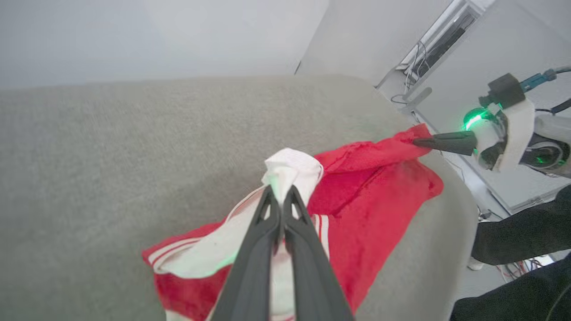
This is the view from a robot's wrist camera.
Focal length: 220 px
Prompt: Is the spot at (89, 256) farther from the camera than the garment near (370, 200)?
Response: No

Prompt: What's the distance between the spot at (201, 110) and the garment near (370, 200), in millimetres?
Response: 274 millimetres

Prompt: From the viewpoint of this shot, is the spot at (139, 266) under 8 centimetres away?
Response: No

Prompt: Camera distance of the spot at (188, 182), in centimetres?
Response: 23.1 centimetres

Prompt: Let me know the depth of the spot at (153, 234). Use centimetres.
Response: 18.9 centimetres

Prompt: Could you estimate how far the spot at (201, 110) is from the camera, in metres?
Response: 0.308 metres

